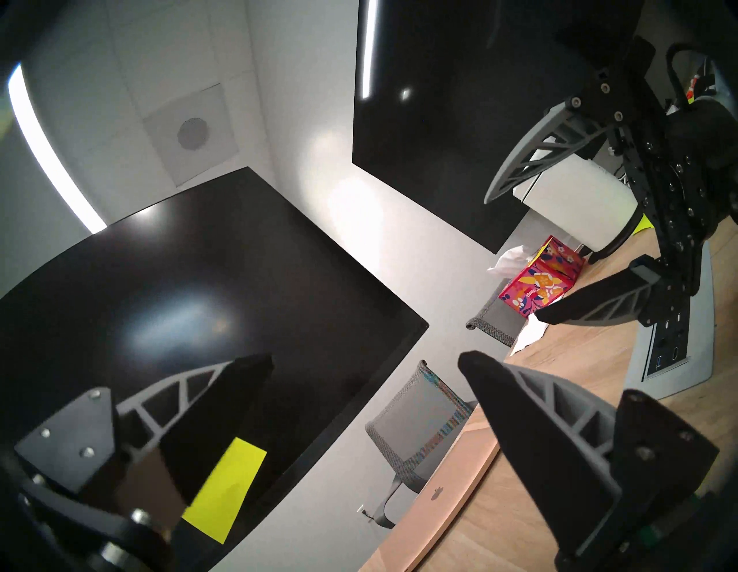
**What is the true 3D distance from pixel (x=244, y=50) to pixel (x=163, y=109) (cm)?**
The distance is about 66.9cm.

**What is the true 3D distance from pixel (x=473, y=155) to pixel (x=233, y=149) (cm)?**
The distance is about 192.6cm.

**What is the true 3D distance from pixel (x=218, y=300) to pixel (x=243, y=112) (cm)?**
The distance is about 229.1cm.

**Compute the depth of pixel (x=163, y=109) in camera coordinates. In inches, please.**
The camera is 58.8in from pixel (x=163, y=109).

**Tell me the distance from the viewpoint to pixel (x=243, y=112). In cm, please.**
Looks like 197.1cm.

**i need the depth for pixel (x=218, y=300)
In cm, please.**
It's about 28.4cm away.

